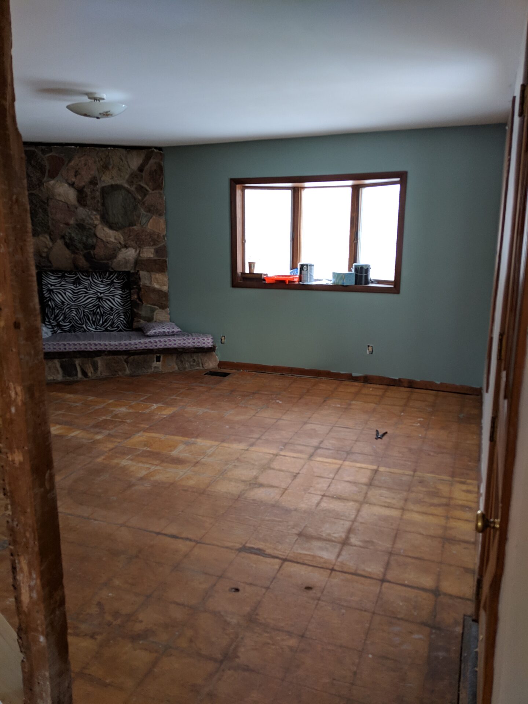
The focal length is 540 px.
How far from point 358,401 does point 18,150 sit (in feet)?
13.8

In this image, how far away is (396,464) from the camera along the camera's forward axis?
359 cm

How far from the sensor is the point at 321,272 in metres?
5.77

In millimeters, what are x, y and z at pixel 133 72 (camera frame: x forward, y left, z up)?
(3174, 768, 1647)

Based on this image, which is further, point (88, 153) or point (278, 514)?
point (88, 153)

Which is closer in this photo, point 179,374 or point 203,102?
point 203,102

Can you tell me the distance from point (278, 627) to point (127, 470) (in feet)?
5.60

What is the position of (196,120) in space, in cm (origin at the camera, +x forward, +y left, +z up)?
(448, 56, 192)

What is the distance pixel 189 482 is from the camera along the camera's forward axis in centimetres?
332

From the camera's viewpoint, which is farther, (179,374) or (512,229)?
(179,374)

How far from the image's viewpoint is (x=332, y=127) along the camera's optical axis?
477 cm

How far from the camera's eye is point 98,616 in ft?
7.16

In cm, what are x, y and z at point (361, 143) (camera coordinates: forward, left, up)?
(506, -92, 196)

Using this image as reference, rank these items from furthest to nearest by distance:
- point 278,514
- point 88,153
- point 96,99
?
point 88,153 > point 96,99 > point 278,514

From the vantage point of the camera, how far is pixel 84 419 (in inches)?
174

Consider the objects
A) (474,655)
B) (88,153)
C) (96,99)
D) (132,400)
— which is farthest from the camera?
(88,153)

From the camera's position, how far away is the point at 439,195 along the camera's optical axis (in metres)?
4.86

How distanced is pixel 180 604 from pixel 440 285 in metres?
3.78

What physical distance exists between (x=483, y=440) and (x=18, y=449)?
3.08m

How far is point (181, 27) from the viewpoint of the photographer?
2469mm

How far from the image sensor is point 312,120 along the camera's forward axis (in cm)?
449

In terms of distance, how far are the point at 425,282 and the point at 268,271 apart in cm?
173

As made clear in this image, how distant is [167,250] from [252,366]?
1.61m
